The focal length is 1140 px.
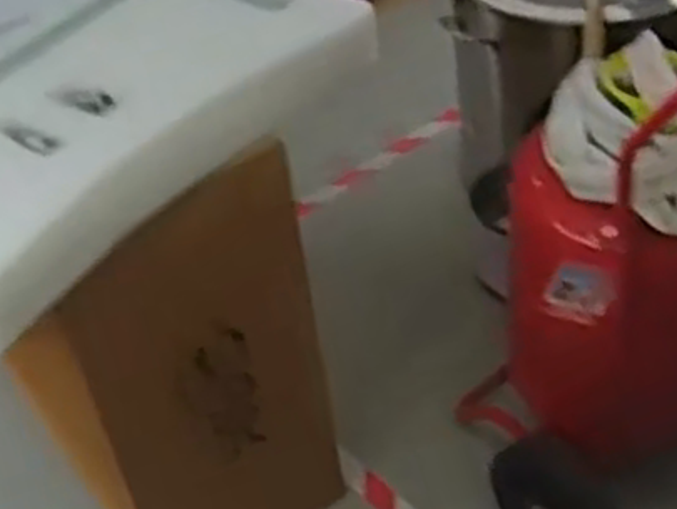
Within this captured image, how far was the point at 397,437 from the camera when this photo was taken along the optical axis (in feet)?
7.241

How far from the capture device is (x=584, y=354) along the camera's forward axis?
1.586 metres

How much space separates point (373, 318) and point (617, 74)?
0.965m

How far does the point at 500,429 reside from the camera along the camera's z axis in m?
2.089

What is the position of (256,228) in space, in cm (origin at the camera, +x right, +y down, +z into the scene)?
(-11.0, -3.5, 153.5)

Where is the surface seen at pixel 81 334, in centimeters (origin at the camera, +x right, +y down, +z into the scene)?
(-33.4, 10.3, 148.9)

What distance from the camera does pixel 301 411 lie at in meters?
1.806

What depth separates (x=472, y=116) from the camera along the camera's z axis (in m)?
2.620

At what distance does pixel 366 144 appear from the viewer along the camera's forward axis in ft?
8.641

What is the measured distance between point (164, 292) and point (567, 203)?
548mm

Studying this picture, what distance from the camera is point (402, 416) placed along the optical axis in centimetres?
226.0

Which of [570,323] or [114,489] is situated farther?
[114,489]

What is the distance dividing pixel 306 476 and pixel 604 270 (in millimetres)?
686

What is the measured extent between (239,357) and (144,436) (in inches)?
6.80

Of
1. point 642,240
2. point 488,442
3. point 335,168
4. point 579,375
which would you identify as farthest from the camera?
point 335,168

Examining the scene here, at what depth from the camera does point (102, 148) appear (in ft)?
4.594

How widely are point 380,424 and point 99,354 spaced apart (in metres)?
0.855

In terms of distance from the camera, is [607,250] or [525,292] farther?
[525,292]

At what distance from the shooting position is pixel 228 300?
5.182 feet

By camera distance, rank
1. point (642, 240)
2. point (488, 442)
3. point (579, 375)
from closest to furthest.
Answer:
point (642, 240) < point (579, 375) < point (488, 442)

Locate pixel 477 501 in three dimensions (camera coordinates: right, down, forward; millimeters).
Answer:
(254, 451, 2082)

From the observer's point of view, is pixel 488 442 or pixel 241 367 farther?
pixel 488 442

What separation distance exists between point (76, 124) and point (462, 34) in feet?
4.035
